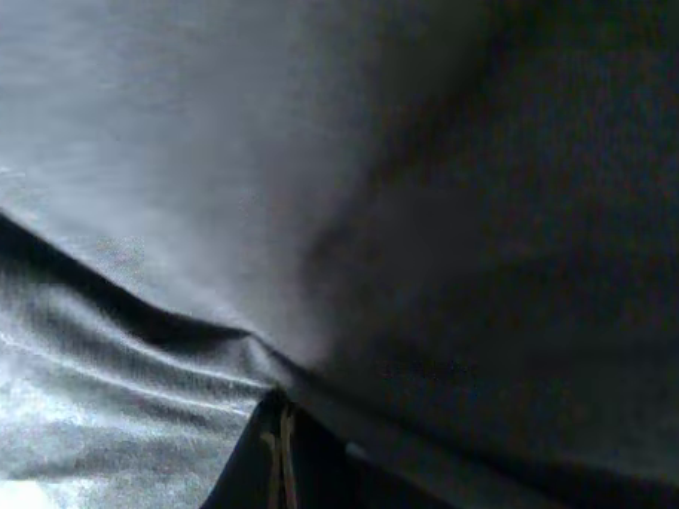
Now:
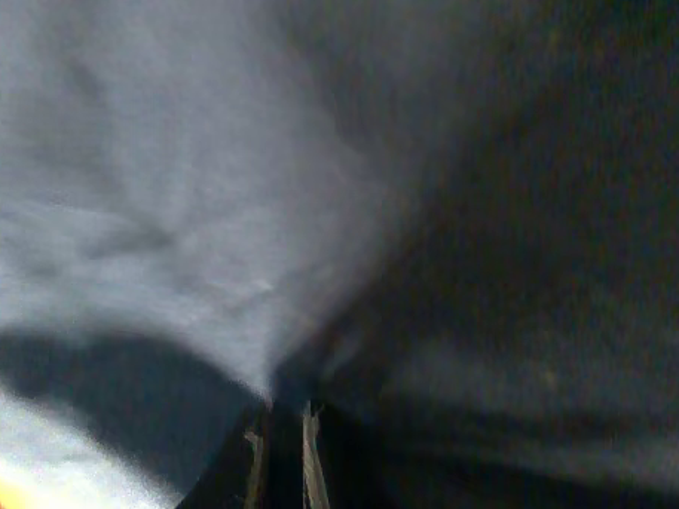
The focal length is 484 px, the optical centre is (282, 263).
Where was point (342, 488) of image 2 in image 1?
on the gripper
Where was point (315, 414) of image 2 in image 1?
on the gripper
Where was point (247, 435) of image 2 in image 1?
on the gripper
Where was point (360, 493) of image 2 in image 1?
on the gripper
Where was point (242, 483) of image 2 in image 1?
on the gripper
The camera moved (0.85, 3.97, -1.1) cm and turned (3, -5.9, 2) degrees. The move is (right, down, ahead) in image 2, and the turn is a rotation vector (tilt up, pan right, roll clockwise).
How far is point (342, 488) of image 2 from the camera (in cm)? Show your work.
Same point in image 1: it moves with the camera, so can't triangulate
Depth by eye ≈ 6.1 cm
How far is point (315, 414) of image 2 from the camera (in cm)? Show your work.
Same point in image 1: it moves with the camera, so can't triangulate
Depth by eye ≈ 8.5 cm
